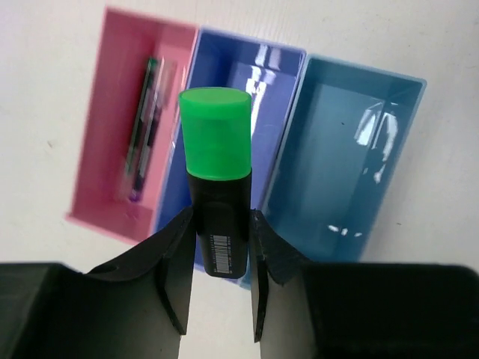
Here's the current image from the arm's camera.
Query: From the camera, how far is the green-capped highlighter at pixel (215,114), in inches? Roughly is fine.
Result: 4 in
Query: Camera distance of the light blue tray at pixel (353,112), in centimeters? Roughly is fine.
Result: 25 cm
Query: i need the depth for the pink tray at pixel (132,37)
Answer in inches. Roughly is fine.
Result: 10 in
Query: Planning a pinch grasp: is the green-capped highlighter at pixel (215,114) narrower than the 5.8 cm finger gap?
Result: yep
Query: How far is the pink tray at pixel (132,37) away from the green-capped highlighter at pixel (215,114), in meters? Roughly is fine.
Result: 0.19 m
